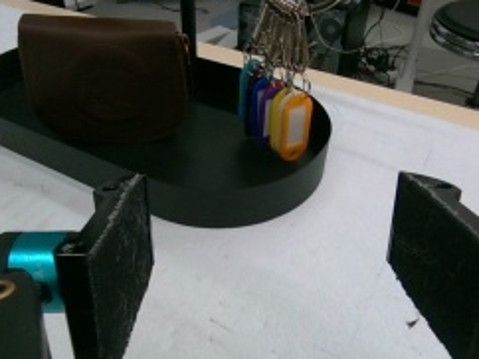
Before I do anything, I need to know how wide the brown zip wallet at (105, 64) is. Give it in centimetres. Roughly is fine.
11 cm
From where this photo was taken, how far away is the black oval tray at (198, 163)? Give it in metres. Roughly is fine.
0.31 m
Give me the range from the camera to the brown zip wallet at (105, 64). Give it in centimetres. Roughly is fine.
28 cm
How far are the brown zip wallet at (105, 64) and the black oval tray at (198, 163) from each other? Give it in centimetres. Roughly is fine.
9 cm
